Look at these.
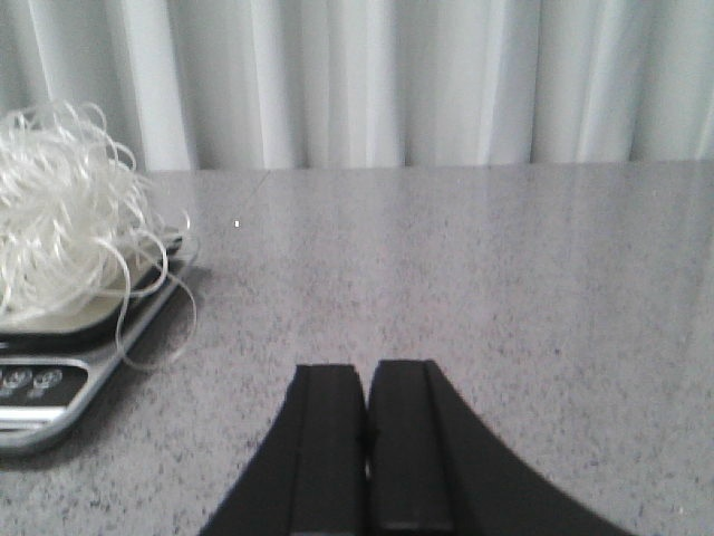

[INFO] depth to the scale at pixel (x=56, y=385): 25.3 centimeters
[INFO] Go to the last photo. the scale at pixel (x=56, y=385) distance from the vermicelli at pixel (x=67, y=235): 8.7 centimeters
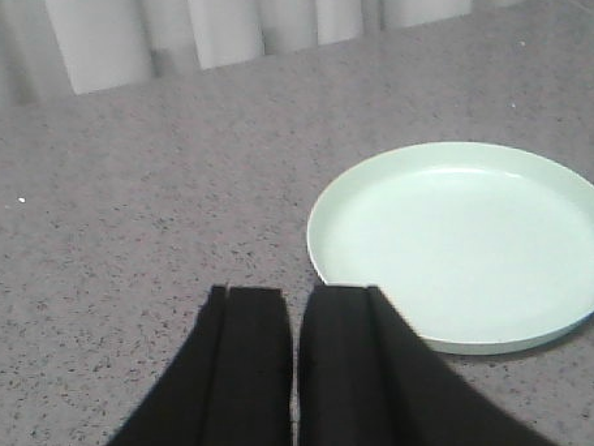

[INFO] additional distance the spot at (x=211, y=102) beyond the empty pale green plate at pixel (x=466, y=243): 21.3 centimeters
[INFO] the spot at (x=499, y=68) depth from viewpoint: 59.7 centimeters
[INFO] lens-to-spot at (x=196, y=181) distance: 50.7 centimeters
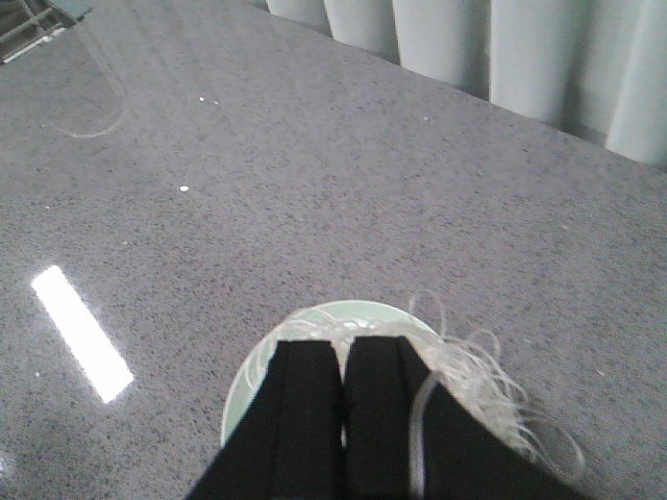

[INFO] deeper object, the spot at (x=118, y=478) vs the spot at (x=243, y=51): the spot at (x=243, y=51)
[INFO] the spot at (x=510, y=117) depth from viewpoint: 54.1 centimeters
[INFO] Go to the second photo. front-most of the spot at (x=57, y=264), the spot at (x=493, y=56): the spot at (x=57, y=264)
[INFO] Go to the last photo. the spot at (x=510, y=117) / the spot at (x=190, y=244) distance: 35.9 centimeters
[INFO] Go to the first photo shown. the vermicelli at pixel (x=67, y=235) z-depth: 30.0 centimeters
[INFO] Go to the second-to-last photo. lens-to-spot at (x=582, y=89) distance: 54.7 centimeters
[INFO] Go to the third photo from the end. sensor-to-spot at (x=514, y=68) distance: 65.1 centimeters
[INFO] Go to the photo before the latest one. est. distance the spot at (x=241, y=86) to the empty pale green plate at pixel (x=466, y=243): 32.0 centimeters
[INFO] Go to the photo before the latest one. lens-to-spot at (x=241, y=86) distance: 63.5 centimeters
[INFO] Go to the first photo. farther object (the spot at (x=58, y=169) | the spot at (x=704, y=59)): the spot at (x=704, y=59)
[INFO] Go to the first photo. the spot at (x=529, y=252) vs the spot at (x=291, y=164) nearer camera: the spot at (x=529, y=252)
